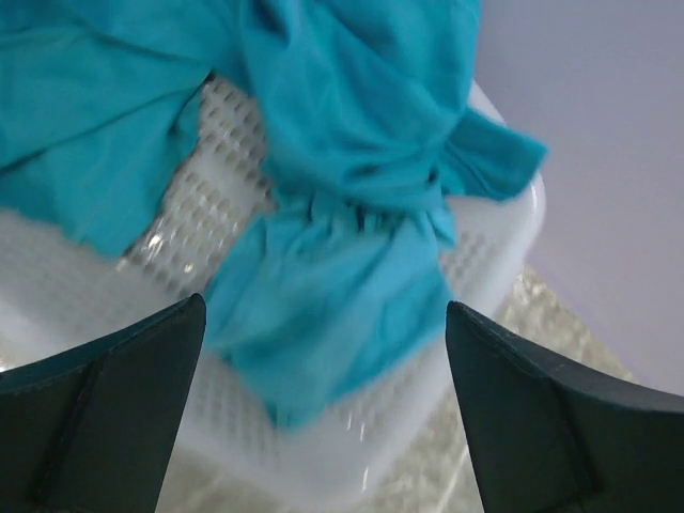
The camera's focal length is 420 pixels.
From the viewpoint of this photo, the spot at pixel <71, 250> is 270 mm away.
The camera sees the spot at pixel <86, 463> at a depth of 82 mm.
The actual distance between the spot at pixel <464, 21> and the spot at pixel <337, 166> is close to 103 mm.
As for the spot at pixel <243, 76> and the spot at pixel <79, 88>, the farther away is the spot at pixel <243, 76>.
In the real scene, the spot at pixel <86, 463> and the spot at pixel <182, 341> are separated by 49 mm, point to point.
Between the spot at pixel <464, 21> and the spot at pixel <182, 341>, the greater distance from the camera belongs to the spot at pixel <464, 21>.
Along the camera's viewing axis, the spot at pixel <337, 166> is 227 mm out.
